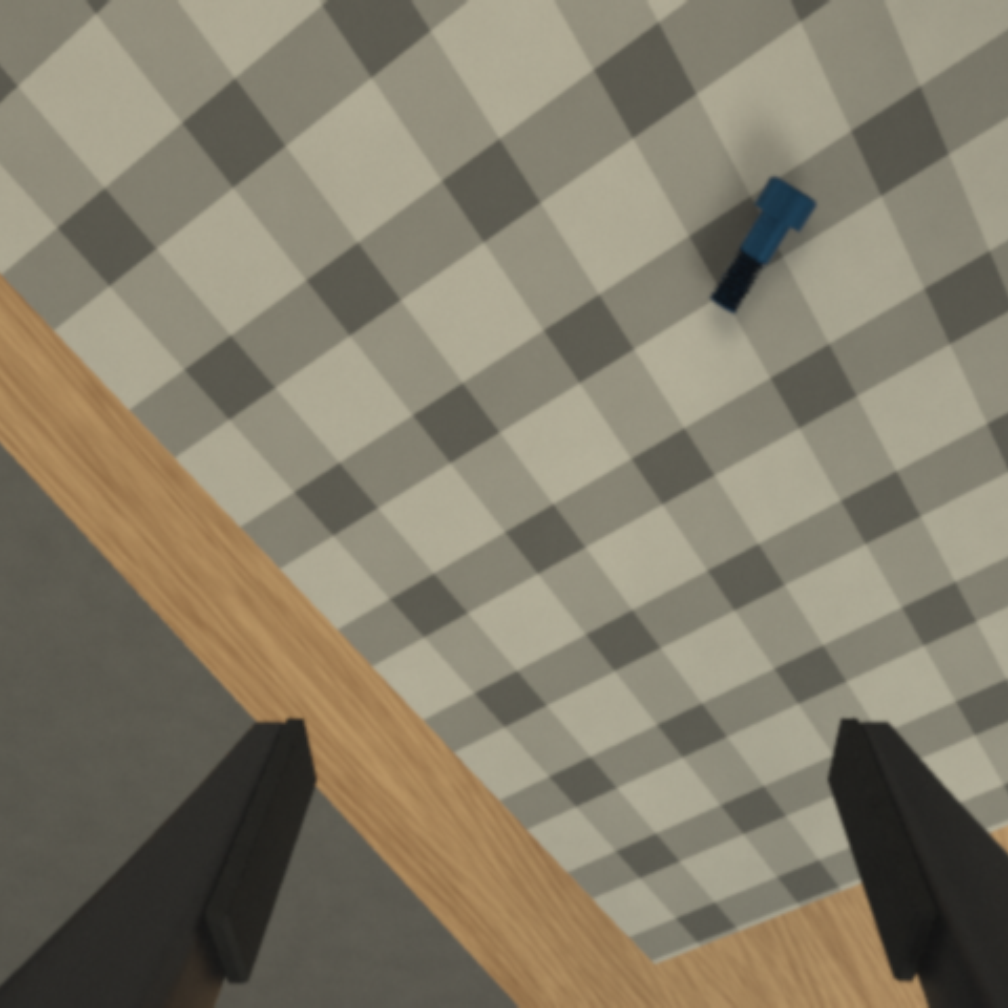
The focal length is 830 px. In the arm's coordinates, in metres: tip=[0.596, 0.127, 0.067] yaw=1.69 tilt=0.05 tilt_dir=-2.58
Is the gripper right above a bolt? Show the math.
Bolt: at (763, 240)
Going straight down, the gripper lands at: (585, 410)
Offset right in the picture ≈ 0.040 m
Offset up in the picture ≈ 0.046 m
Picture right, in the arm's axes = (cos(yaw), sin(yaw)) = (cos(1.69), sin(1.69)) = (-0.119, 0.993)
Picture up, in the arm's axes = (-sin(yaw), cos(yaw)) = (-0.993, -0.119)
Move = offset right × picture right + offset up × picture up = 0.040 × (-0.119, 0.993) + 0.046 × (-0.993, -0.119) = (-0.050, 0.034) m
Goal = tip + move = (0.596, 0.127) + (-0.050, 0.034) = (0.546, 0.161) m
Length of the move = √((-0.050)² + 0.034²) = 0.060 m
Lined up (within 0.02 m)? 0.060 ≥ 0.02, so no
